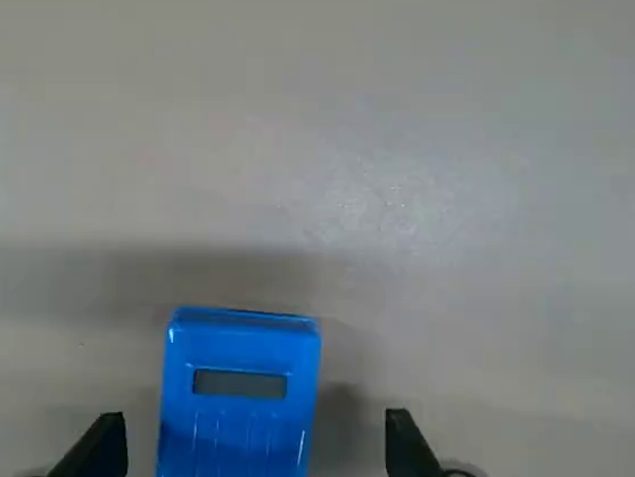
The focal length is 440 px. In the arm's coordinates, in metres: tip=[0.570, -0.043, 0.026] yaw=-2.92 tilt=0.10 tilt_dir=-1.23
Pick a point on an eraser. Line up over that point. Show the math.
Eraser: at (241, 411)
Going straight down, the gripper lands at: (259, 413)
Error right in the picture ≈ -0.005 m
Error up in the picture ≈ 0.005 m
Picture right, in the arm's axes = (cos(yaw), sin(yaw)) = (cos(-2.92), sin(-2.92)) = (-0.976, -0.220)
Picture up, in the arm's axes = (-sin(yaw), cos(yaw)) = (0.220, -0.976)
Move = error right × picture right + error up × picture up = -0.005 × (-0.976, -0.220) + 0.005 × (0.220, -0.976) = (0.006, -0.004) m
Target = tip + move = (0.570, -0.043) + (0.006, -0.004) = (0.576, -0.047) m
Length of the move = √(0.006² + (-0.004)²) = 0.007 m
Lined up to begin with (within 0.02 m)? 0.007 < 0.02, so yes
